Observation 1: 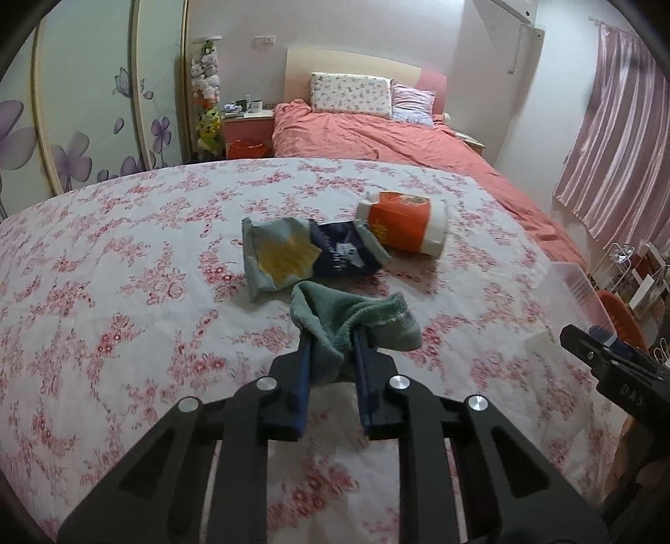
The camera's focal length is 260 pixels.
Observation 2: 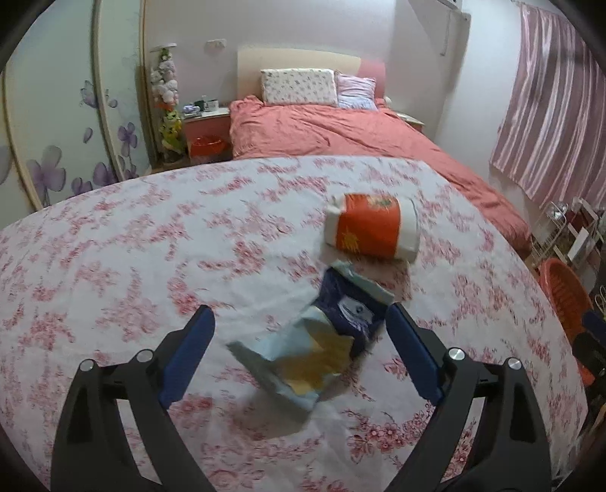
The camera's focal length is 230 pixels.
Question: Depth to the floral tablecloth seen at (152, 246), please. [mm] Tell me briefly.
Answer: 193 millimetres or so.

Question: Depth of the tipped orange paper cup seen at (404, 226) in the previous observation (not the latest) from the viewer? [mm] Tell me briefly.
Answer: 209 millimetres.

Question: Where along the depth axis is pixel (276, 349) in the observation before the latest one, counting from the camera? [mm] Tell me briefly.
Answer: Somewhere near 151 millimetres.

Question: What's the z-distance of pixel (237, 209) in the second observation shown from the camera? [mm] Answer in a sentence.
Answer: I'd say 241 millimetres.

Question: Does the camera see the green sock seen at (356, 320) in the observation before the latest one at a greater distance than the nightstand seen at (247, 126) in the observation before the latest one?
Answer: no

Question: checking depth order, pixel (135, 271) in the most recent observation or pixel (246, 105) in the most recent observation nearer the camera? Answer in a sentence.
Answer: That's pixel (135, 271) in the most recent observation.

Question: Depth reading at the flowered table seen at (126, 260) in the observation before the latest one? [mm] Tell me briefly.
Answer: Roughly 181 millimetres.

